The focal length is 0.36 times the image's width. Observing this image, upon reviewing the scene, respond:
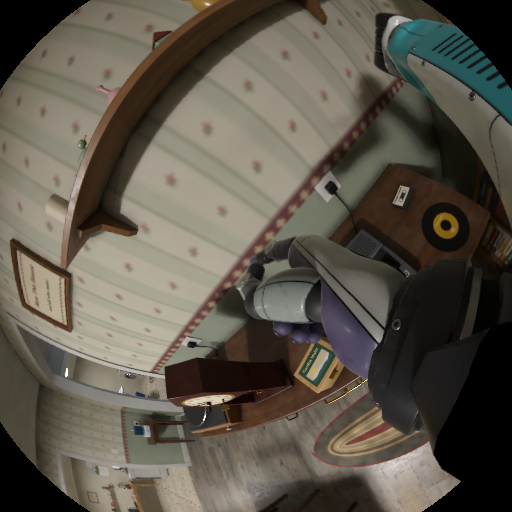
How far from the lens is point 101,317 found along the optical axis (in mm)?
570

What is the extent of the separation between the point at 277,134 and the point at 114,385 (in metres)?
7.29

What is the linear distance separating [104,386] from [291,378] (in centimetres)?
681.6

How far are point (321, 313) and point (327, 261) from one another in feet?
0.08

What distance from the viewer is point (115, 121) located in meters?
0.19

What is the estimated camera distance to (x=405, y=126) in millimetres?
482

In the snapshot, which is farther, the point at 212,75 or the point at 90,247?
the point at 90,247

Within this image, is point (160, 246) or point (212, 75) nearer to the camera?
point (212, 75)

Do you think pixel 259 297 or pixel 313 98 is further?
pixel 313 98

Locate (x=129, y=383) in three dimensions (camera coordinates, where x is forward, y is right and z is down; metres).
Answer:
(4.115, -4.293, 4.326)

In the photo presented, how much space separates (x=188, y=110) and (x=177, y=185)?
0.655 ft

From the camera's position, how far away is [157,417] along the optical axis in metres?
1.85

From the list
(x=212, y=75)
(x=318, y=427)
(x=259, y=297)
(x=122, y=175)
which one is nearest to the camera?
(x=259, y=297)

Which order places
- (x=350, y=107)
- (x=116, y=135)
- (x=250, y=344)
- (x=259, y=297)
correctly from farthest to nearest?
(x=250, y=344)
(x=350, y=107)
(x=116, y=135)
(x=259, y=297)

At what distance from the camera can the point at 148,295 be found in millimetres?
590

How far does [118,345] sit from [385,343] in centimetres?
110.1

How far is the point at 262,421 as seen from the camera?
20.14 inches

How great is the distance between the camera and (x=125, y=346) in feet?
2.35

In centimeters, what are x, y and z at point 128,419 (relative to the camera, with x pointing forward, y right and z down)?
(149.5, -193.8, 248.5)

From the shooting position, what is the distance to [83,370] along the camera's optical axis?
10.341ft

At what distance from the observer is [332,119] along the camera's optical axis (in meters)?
0.43

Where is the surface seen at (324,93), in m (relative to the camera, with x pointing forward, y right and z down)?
(0.370, 0.205, -0.486)

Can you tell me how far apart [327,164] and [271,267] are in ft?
1.39
